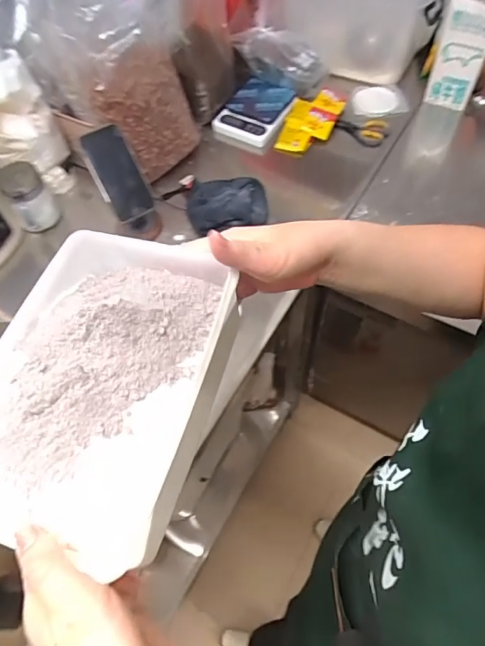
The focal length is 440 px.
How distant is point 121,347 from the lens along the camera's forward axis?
0.282 m

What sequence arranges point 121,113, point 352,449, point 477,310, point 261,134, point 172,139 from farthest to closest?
point 352,449, point 261,134, point 172,139, point 121,113, point 477,310

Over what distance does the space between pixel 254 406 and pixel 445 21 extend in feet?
3.430

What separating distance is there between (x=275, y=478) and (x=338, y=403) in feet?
1.073

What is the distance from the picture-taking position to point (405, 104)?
39.76 inches

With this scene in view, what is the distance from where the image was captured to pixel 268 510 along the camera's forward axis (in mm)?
1362

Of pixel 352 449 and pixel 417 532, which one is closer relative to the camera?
pixel 417 532

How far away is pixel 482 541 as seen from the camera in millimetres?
239

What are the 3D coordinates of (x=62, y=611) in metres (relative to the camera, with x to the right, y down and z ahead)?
(-0.088, 0.141, 0.214)

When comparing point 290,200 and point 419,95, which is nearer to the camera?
point 419,95

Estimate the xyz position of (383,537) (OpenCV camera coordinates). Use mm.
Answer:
(116, 176, 363)

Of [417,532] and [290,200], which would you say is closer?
[417,532]

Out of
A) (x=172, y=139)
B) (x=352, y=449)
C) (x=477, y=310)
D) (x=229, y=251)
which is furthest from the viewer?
(x=352, y=449)

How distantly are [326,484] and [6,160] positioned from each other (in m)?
1.231

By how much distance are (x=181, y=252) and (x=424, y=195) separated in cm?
81.4

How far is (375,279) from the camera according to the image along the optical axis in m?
0.380

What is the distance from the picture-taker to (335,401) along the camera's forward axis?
1300mm

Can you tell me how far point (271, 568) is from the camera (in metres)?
1.283

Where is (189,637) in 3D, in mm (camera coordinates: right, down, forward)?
(-147, 881, 1230)

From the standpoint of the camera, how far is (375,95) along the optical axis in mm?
1016

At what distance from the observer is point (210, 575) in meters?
1.241

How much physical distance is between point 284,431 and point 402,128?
0.957 metres

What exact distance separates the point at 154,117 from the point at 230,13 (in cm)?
37.8
